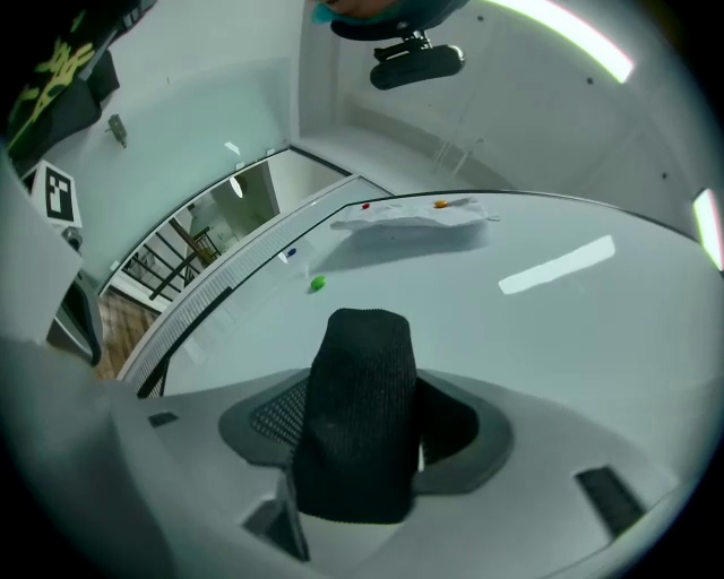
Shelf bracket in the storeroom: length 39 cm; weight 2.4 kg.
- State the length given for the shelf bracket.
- 39 cm
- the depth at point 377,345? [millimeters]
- It's 100 mm away.
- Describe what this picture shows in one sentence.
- A fisheye view from a gripper with a dark, ribbed finger shows a pale glossy surface with a crumpled white sheet and a few small coloured objects, in a room with glass panels and bright strip lights.
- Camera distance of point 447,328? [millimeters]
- Depth: 135 mm.
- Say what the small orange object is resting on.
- The small orange object is on the crumpled white sheet.
